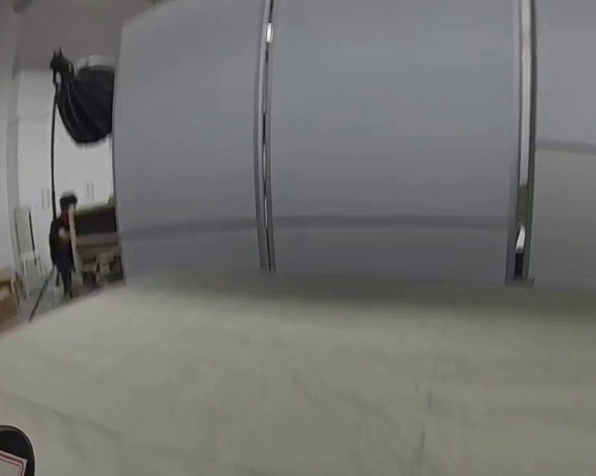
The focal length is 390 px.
Which is nearer to us in this shot, pixel (165, 108) or pixel (251, 17)?
pixel (251, 17)
What's the range from the camera to pixel (342, 271)? (Unit: cm) Number only.
155
Of pixel (501, 81) and pixel (293, 204), is the latter farther from the camera?
yes
Guess how far pixel (432, 175) is from the lens. (Unit: cm) Number only.
135
Give me the range from the camera to pixel (304, 101). (Unit: cm) Number only.
154
What is the Euclidean distance between pixel (165, 108) and pixel (342, 271)? (Unit: cm) Number only.
120
